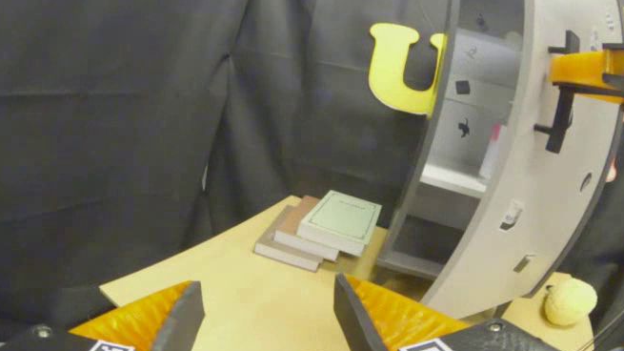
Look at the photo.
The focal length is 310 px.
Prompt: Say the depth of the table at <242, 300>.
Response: Roughly 60.1 cm.

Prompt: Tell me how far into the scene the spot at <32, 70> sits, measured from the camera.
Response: Roughly 49.4 cm.

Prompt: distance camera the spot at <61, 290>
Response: Roughly 76.9 cm.

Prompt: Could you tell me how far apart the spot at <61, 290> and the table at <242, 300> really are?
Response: Roughly 80.1 cm.

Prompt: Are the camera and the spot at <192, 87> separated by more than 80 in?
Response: No.

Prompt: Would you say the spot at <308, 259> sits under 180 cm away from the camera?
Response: Yes.

